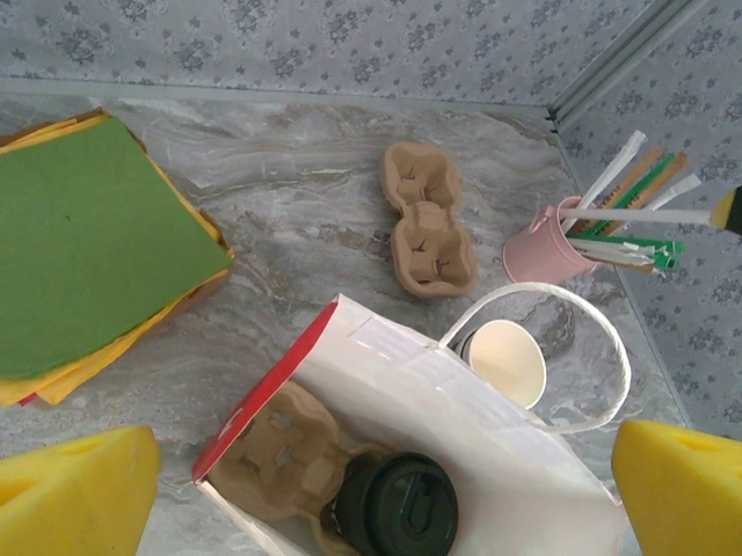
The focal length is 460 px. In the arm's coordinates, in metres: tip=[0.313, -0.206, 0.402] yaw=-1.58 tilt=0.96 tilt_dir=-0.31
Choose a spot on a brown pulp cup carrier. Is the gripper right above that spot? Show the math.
Brown pulp cup carrier: pixel (284, 452)
Where the gripper would land: (227, 485)
Gap right in the image ≈ 0.053 m
Gap up in the image ≈ 0.031 m
Image right, in the arm's axes = (cos(yaw), sin(yaw)) = (cos(-1.58), sin(-1.58)) = (-0.009, -1.000)
Image up, in the arm's axes = (-sin(yaw), cos(yaw)) = (1.000, -0.009)
Move = gap right * image right + gap up * image up = 0.053 * (-0.009, -1.000) + 0.031 * (1.000, -0.009) = (0.031, -0.053) m
Goal = tip + move = (0.313, -0.206) + (0.031, -0.053) = (0.344, -0.259) m
Length of the move = sqrt(0.031^2 + (-0.053)^2) = 0.061 m
Lined up (within 0.02 m)? 0.061 >= 0.02, so no
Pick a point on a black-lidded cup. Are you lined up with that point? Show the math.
Black-lidded cup: pixel (406, 504)
Where the gripper would land: (227, 485)
Gap right in the image ≈ 0.128 m
Gap up in the image ≈ -0.012 m
Image right, in the arm's axes = (cos(yaw), sin(yaw)) = (cos(-1.58), sin(-1.58)) = (-0.009, -1.000)
Image up, in the arm's axes = (-sin(yaw), cos(yaw)) = (1.000, -0.009)
Move = gap right * image right + gap up * image up = 0.128 * (-0.009, -1.000) + (-0.012) * (1.000, -0.009) = (-0.013, -0.128) m
Goal = tip + move = (0.313, -0.206) + (-0.013, -0.128) = (0.300, -0.334) m
Length of the move = sqrt((-0.013)^2 + (-0.128)^2) = 0.129 m
Lined up (within 0.02 m)? 0.129 >= 0.02, so no
